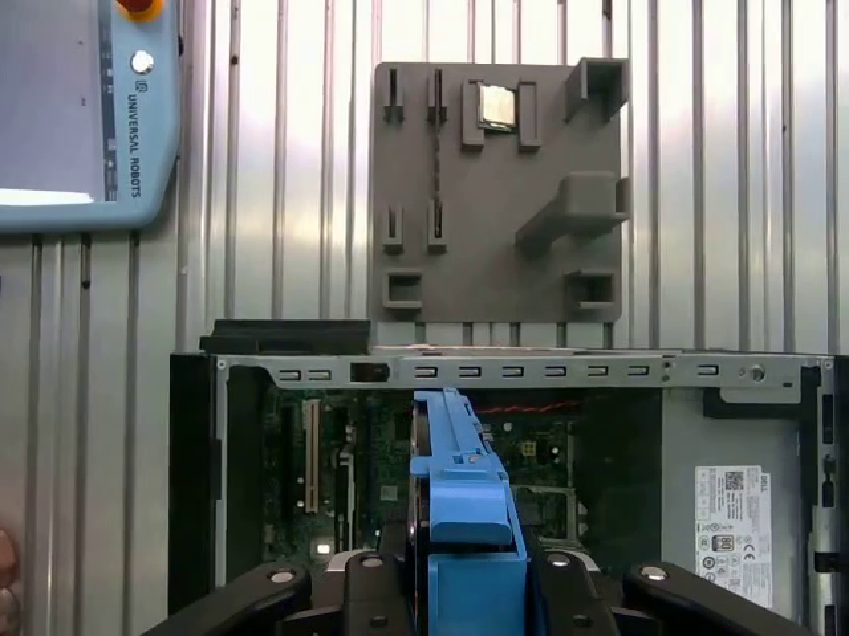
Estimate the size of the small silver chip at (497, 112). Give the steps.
Real size ≈ 3.5 cm
Edge pixels: (497, 86), (497, 129)
Apparent size = 129 - 86 = 43 px
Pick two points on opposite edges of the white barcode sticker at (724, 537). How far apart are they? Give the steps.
Real size ≈ 4.2 cm
Edge pixels: (695, 537), (771, 537)
Apparent size = 771 - 695 = 76 px
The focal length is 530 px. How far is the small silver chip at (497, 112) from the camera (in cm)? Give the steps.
Distance from the camera = focal length × real size / apparent size = 530 × 3.5 / 43 = 43.1 cm
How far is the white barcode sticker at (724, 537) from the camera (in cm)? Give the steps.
Distance from the camera = focal length × real size / apparent size = 530 × 4.2 / 76 = 29.3 cm
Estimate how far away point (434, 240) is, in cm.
41.2
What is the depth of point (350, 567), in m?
0.108
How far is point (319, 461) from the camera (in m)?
0.410
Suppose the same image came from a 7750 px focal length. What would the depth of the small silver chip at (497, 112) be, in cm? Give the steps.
Distance from the camera = focal length × real size / apparent size = 7750 × 3.5 / 43 = 630.8 cm
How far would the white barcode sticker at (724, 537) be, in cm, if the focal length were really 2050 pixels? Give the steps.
Distance from the camera = focal length × real size / apparent size = 2050 × 4.2 / 76 = 113.3 cm
